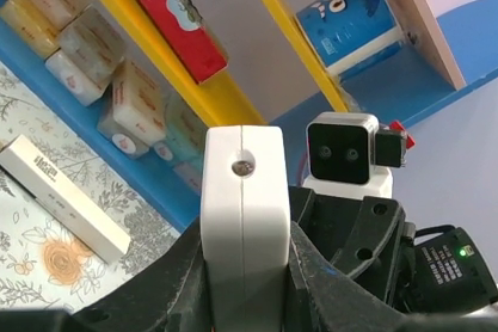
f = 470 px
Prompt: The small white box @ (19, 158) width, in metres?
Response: 0.034 m

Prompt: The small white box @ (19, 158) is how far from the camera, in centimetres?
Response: 41.3 cm

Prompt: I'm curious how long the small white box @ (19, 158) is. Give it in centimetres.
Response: 15.0 cm

